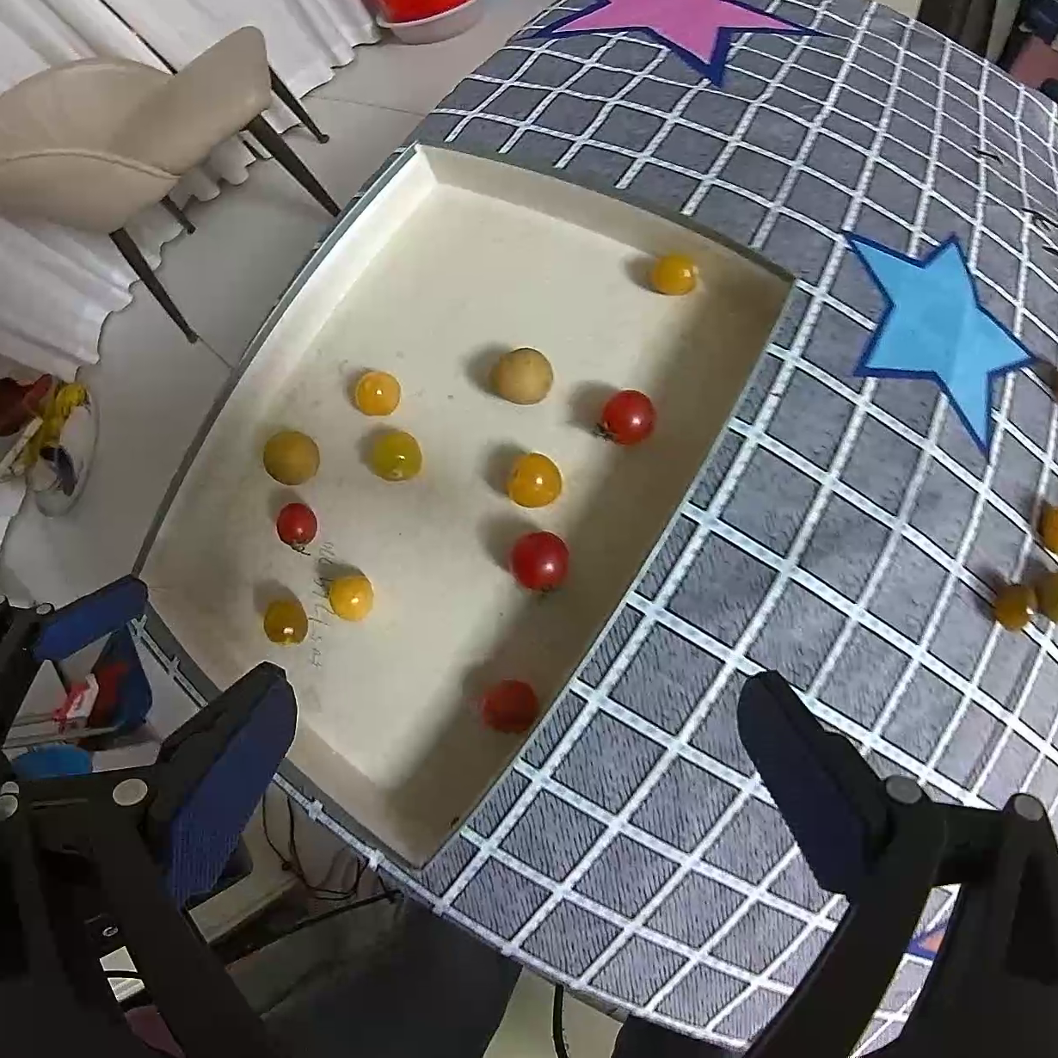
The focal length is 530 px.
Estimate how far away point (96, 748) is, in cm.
77.7
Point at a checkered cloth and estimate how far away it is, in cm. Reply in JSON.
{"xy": [845, 532], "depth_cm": 19.2}
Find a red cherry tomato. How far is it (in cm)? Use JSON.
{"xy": [625, 419], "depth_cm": 19.8}
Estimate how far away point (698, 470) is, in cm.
17.2
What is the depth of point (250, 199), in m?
1.05
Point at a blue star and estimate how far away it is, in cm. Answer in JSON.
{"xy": [937, 334], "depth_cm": 18.9}
